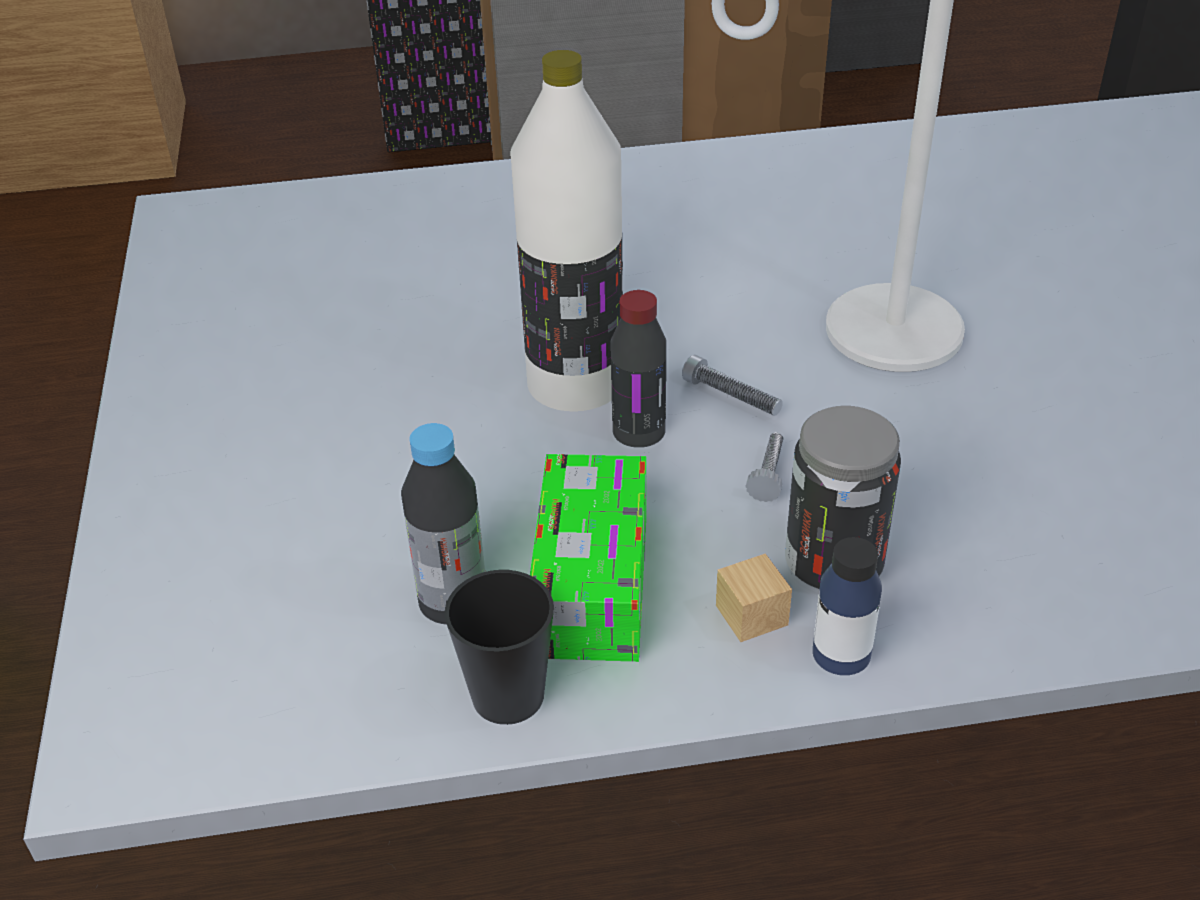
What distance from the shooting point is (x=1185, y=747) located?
79.70 inches

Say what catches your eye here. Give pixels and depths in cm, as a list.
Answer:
- bottle [638,372]: 113.5 cm
- bolt [766,476]: 111.6 cm

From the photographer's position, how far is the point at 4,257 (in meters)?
3.072

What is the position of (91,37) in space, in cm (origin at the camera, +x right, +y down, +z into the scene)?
(-111.9, -90.8, 306.4)

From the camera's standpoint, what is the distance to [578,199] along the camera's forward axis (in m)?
1.086

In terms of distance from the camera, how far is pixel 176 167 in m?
3.344

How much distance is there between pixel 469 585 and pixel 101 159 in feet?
8.715

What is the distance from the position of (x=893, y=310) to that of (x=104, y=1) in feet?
7.724

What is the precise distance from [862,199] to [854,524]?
0.583 meters

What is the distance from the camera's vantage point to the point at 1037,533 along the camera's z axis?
1101 mm

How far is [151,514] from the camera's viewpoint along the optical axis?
3.739 ft

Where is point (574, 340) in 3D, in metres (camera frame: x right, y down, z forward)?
(-0.022, -0.092, 1.175)

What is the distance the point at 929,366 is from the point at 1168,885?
100.4cm

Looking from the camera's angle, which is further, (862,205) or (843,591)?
(862,205)

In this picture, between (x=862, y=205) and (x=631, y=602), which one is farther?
(x=862, y=205)

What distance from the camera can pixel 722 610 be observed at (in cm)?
103.9

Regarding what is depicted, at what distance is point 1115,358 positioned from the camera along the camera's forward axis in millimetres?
1266

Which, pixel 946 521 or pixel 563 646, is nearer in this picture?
pixel 563 646
